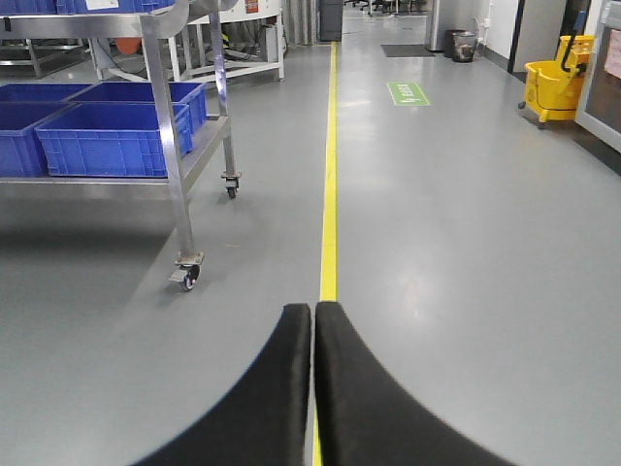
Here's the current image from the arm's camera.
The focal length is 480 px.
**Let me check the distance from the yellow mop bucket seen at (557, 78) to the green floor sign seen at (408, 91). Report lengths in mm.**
1237 mm

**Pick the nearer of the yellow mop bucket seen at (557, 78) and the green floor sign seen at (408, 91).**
the yellow mop bucket

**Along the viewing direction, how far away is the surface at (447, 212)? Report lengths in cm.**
216.1 cm

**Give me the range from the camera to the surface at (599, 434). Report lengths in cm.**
114.5 cm

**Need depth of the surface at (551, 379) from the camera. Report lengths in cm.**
124.4 cm

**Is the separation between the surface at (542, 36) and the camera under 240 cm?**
no

